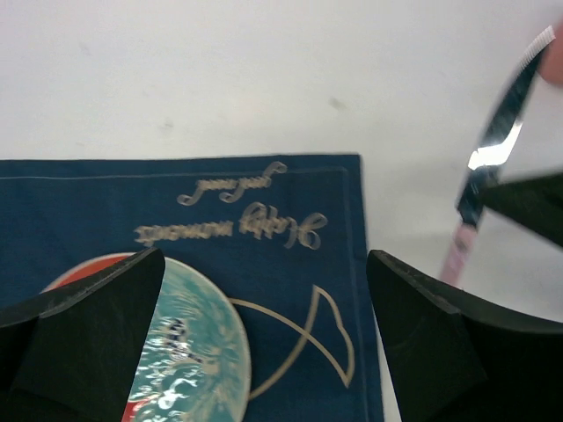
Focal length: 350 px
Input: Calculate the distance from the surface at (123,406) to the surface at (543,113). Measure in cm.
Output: 52.5 centimeters
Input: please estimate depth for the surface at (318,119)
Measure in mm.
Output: 393 millimeters
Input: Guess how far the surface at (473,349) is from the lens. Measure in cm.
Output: 6.9 centimeters
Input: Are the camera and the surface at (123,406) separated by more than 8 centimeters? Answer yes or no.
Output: Yes
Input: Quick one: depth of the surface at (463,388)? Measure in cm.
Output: 7.3 centimeters
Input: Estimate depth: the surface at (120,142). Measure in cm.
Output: 36.8 centimeters
